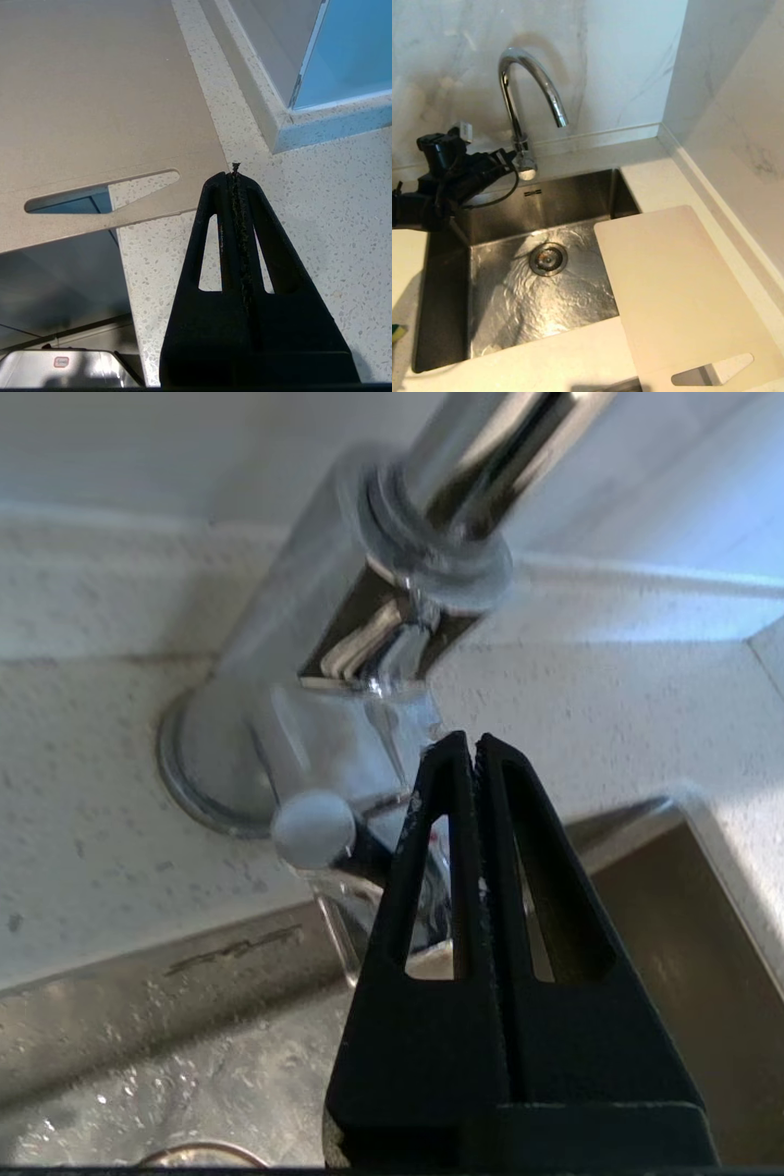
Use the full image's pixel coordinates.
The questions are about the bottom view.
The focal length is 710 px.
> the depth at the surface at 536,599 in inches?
13.2 in
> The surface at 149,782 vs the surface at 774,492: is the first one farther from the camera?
no
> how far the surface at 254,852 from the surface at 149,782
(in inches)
1.6 in
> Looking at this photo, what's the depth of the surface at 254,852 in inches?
9.1 in
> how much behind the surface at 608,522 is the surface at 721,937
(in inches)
2.3 in
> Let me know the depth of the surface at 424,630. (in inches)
6.7 in
